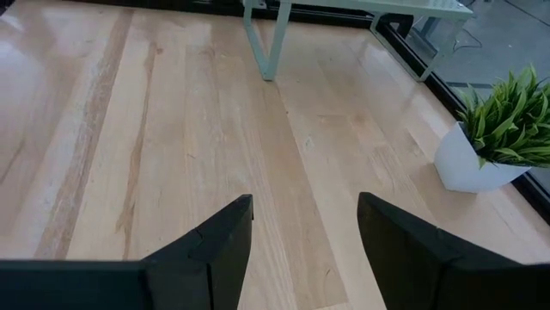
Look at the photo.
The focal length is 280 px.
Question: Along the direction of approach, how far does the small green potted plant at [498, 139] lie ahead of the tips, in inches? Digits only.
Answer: 6.9

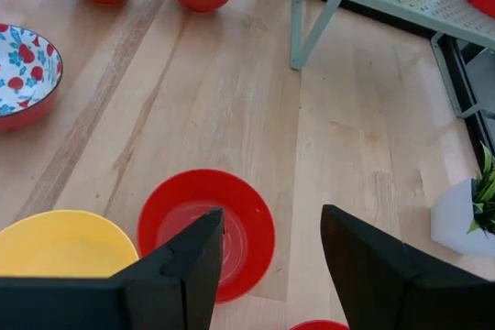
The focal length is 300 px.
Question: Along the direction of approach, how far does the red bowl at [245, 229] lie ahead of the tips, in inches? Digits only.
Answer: 6.4

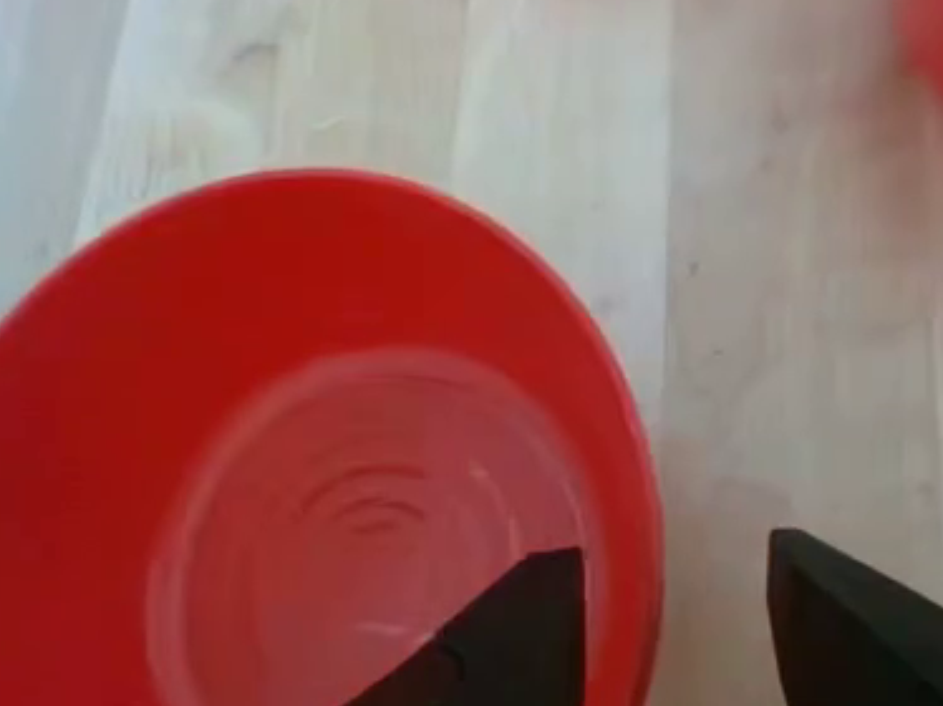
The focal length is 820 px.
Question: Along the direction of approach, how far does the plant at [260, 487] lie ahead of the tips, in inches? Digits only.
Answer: 1.6

